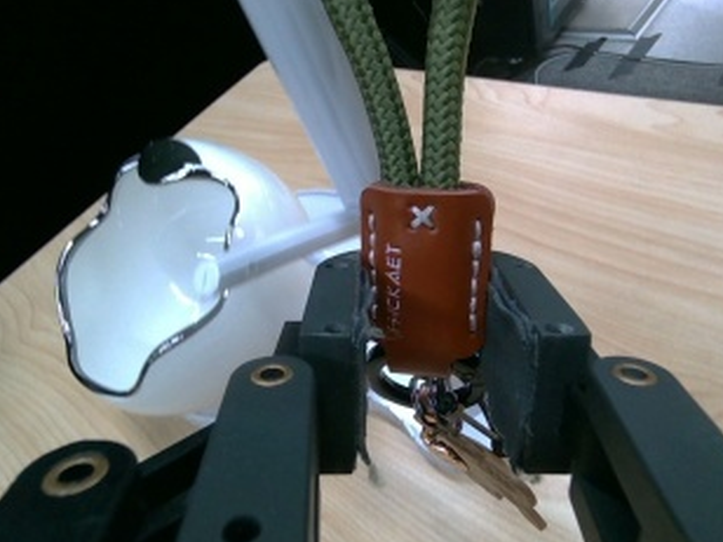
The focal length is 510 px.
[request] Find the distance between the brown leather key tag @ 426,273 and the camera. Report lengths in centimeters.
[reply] about 8.4 centimeters
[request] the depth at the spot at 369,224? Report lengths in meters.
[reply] about 0.085 meters
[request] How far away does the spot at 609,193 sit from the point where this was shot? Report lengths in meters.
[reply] about 0.281 meters
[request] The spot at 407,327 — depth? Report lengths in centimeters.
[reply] about 8.7 centimeters
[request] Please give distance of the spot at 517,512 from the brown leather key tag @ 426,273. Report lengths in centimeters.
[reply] about 15.6 centimeters
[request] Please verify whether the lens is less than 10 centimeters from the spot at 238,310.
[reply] no
